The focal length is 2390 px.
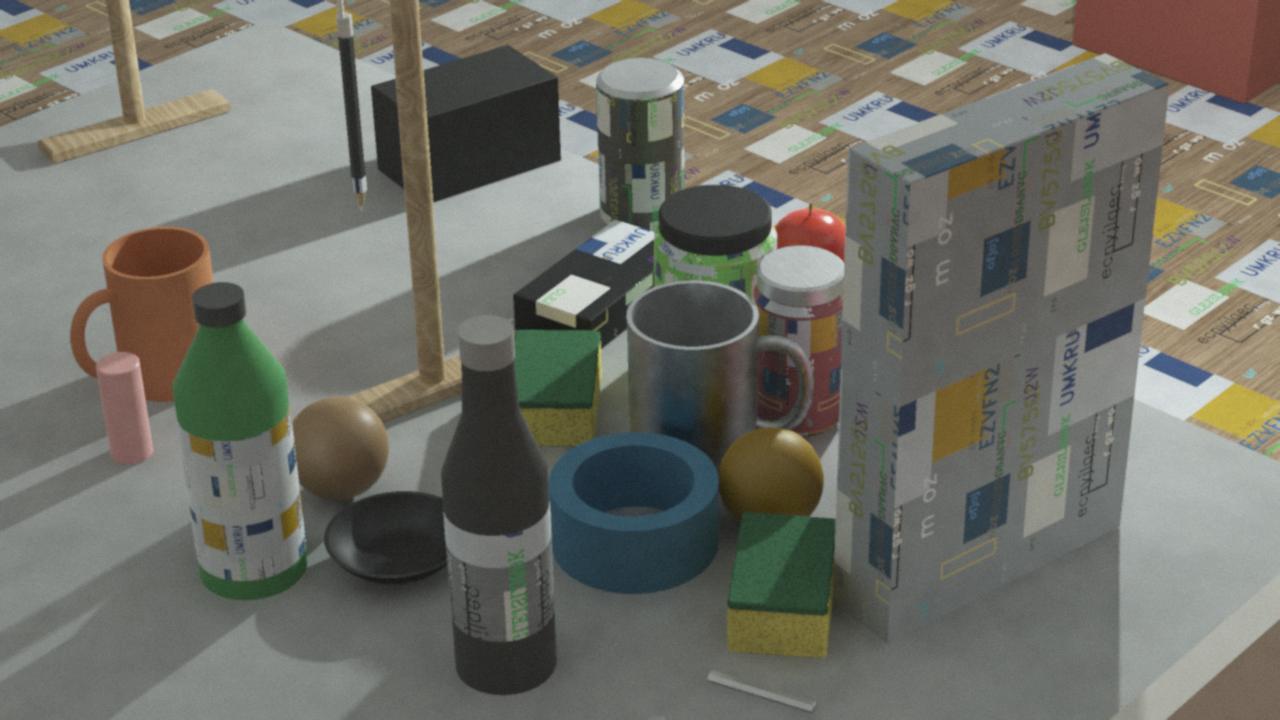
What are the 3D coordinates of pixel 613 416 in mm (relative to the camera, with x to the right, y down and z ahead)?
(-18, 38, 1627)

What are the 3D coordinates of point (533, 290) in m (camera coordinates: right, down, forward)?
(-0.076, -0.050, 1.709)

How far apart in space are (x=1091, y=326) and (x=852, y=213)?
188 millimetres

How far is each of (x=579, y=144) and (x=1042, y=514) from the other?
6.673ft

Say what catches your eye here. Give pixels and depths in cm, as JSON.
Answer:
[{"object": "mug", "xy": [703, 378], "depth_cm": 150.3}, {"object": "sponge", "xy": [782, 585], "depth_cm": 140.5}]

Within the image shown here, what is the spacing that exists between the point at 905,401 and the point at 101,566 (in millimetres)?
524

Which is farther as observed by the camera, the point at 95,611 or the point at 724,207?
the point at 724,207

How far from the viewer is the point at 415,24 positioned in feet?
4.926

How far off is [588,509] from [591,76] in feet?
7.259

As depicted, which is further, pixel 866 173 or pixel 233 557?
pixel 233 557

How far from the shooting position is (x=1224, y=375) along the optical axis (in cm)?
288.2

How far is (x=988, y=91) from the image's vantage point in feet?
11.615

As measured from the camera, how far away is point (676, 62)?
3.642 meters

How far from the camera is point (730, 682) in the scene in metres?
1.383

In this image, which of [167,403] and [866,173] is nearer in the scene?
[866,173]

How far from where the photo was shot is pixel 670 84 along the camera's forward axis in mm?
1781

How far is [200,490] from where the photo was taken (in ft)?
4.683

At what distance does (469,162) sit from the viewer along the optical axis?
1.888 m
